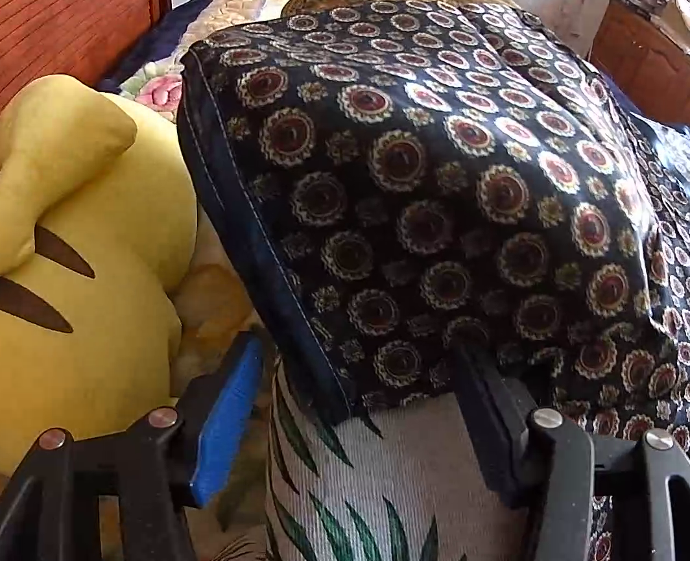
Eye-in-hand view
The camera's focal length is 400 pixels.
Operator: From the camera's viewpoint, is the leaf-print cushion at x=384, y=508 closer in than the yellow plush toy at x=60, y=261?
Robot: Yes.
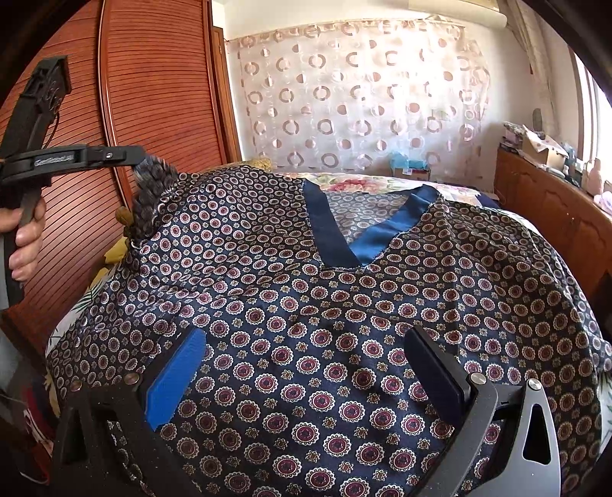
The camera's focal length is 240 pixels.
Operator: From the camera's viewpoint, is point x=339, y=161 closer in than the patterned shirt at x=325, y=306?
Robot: No.
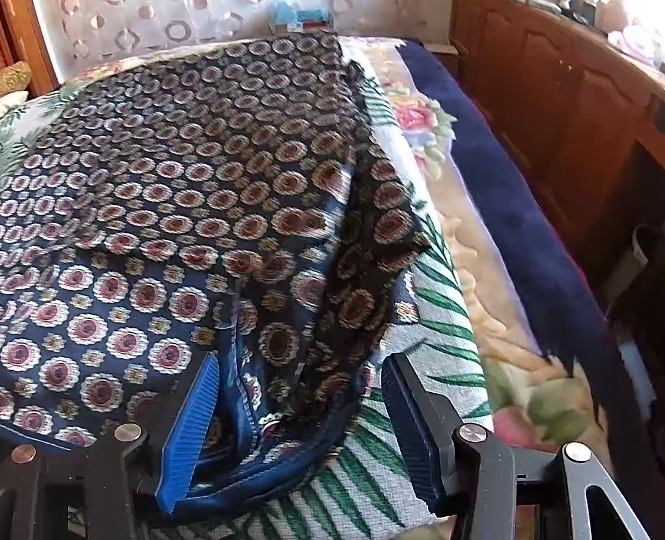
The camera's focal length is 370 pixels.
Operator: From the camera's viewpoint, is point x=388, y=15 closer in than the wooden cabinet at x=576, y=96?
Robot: No.
